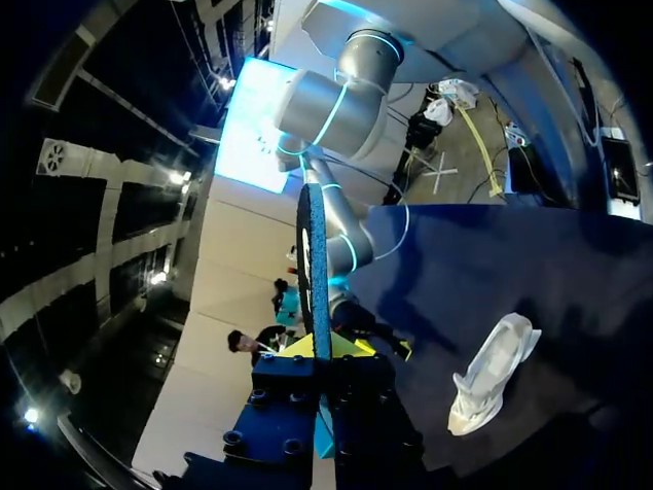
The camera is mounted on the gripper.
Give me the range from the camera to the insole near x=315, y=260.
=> Approx. 85 millimeters
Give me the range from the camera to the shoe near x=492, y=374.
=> Approx. 285 millimeters
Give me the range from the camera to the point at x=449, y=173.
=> Approx. 1616 millimeters
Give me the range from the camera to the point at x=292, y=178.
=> Approx. 1855 millimeters
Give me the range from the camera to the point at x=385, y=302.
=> Approx. 771 millimeters
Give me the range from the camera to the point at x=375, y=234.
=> Approx. 1005 millimeters
